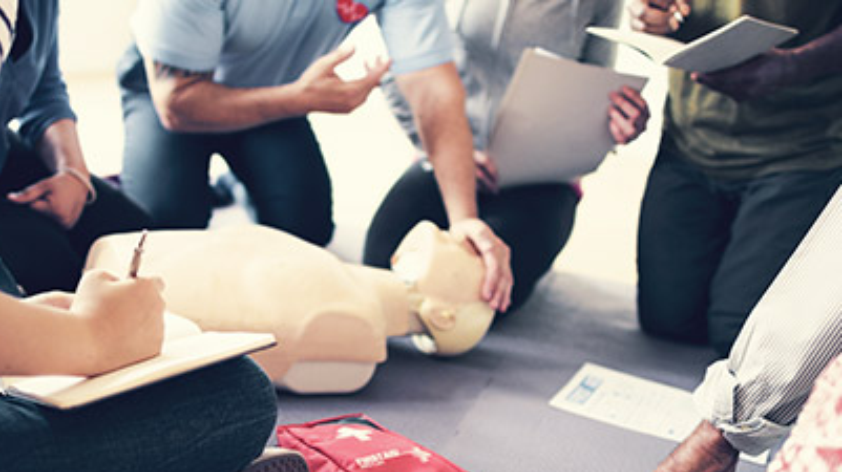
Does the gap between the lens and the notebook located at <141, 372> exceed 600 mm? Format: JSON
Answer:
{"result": true}
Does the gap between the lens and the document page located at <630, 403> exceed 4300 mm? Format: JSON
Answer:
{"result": false}
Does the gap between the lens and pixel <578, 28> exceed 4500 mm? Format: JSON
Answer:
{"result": false}
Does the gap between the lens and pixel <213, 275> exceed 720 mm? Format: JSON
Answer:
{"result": true}
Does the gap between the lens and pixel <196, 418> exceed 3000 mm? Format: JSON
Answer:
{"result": false}
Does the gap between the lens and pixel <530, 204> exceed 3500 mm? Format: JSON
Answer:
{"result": false}
